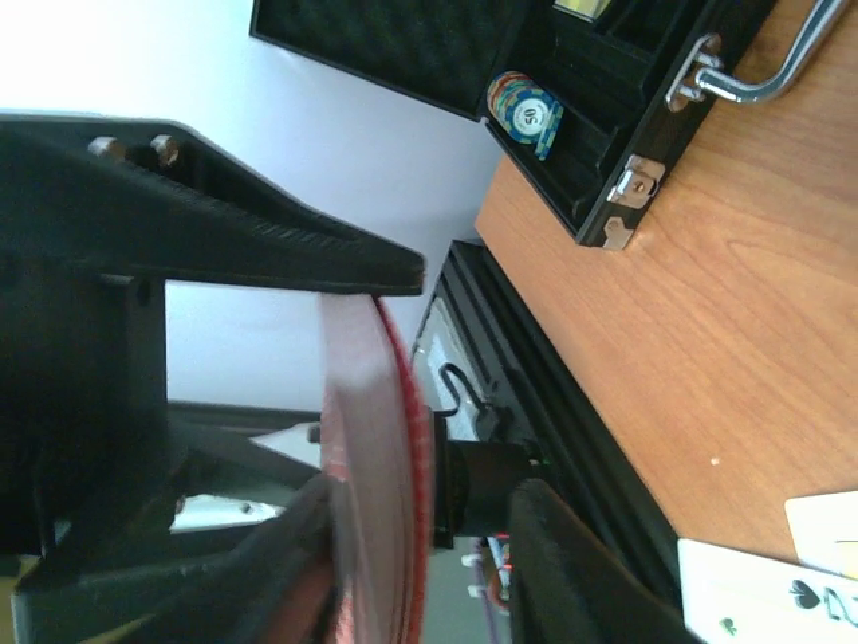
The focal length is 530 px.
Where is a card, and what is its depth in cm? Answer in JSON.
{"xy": [823, 522], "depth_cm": 18.9}
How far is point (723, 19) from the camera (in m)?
0.24
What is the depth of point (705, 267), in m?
0.26
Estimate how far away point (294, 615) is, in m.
0.07
